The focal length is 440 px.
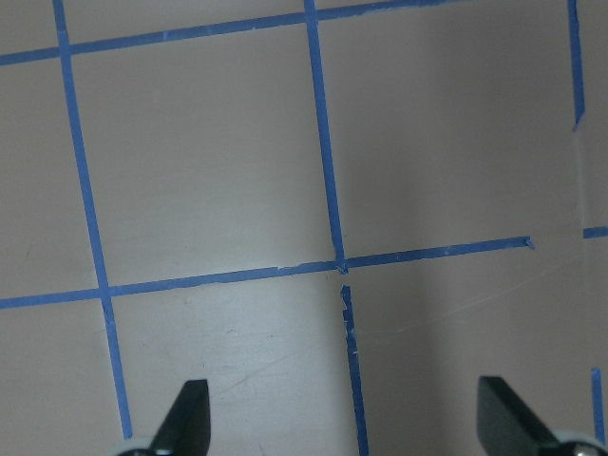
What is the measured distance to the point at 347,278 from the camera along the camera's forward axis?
1.436 feet

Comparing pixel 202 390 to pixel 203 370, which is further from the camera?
pixel 203 370

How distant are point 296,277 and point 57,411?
0.288 meters

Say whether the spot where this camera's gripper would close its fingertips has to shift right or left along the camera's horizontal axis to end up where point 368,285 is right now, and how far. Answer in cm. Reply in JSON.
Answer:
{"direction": "right", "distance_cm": 4.9}

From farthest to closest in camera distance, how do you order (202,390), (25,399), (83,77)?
(25,399) → (83,77) → (202,390)

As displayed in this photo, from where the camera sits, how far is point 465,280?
43.5 centimetres

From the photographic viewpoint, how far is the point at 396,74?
1.373 ft

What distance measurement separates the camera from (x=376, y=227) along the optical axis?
0.433 meters

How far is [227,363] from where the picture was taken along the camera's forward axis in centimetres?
44.9

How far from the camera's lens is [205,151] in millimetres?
429

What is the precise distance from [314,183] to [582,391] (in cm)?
34.1

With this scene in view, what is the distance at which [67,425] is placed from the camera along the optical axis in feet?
1.506

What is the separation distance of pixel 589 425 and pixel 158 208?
487mm

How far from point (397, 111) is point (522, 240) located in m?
0.174

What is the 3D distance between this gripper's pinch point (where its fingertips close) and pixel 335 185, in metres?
0.288

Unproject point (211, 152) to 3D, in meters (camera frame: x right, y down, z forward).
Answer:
(-0.093, -0.075, 0.429)

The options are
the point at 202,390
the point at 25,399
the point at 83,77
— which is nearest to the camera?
the point at 202,390

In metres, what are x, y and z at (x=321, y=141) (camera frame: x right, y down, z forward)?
(0.015, -0.086, 0.426)

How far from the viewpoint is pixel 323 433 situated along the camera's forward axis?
1.488 feet

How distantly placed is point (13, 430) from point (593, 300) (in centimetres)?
60.8

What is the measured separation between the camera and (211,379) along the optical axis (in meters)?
0.451

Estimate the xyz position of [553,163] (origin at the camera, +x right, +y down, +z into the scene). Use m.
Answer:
(0.237, -0.063, 0.422)

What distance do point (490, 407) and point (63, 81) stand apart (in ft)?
1.502

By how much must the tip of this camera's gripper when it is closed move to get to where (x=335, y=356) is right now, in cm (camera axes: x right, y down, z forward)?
(1.7, 7.1, 28.5)

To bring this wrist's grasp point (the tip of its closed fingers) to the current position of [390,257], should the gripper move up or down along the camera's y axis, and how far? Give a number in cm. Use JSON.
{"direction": "up", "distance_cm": 3.0}
